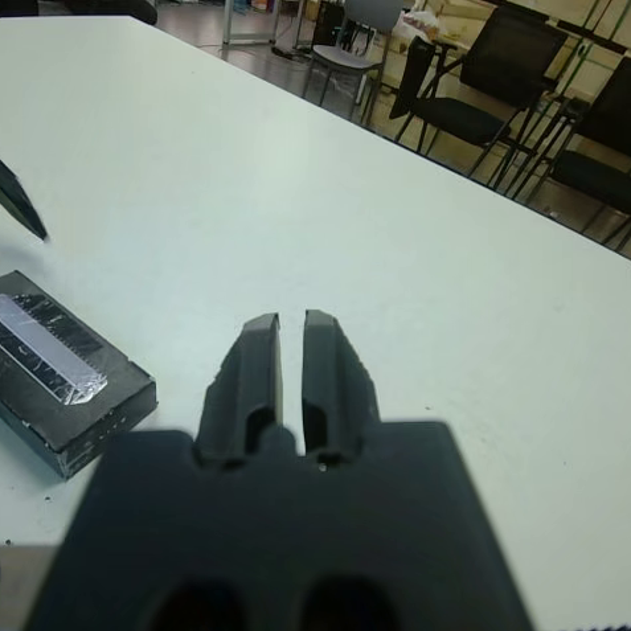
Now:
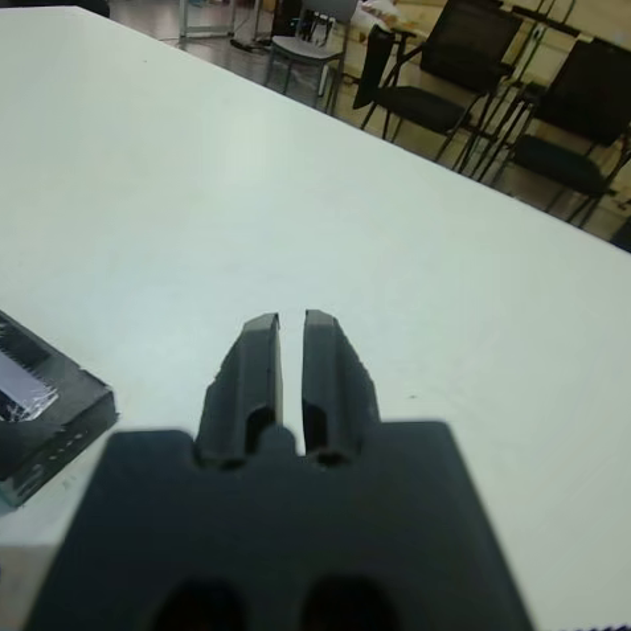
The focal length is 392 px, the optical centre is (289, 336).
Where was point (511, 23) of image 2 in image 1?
[555, 38]
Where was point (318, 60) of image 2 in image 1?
[357, 69]
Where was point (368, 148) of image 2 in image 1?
[398, 160]
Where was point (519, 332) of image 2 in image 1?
[542, 351]
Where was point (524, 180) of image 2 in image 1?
[563, 196]
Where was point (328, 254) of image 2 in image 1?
[357, 265]
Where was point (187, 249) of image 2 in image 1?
[224, 254]
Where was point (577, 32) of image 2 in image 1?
[624, 49]
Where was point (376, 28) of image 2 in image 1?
[417, 39]
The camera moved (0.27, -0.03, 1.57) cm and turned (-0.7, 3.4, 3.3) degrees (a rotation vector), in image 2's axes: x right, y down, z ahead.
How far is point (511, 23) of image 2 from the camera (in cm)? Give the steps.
In image 1: (555, 38)
Lens distortion: too large to triangulate
Estimated depth: about 216.6 cm
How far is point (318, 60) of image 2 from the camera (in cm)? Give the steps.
In image 1: (357, 69)
Lens distortion: small
Without the rotation = (357, 69) rotated by (0.7, -3.4, -3.3) degrees = (318, 61)
Disparity in y = 61 - 60 = 1 px, too small to triangulate
Estimated depth: about 238.2 cm
